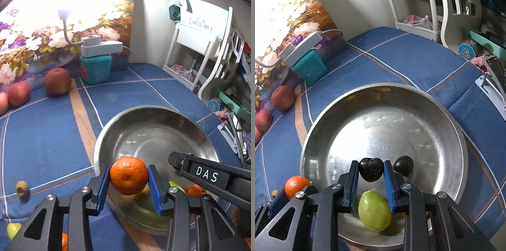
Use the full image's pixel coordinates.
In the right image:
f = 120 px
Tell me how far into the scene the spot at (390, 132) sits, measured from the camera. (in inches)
7.0 inches

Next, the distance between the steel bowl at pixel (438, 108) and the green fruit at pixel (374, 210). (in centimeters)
14.4 centimeters

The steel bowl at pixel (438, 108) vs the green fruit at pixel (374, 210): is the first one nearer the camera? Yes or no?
no

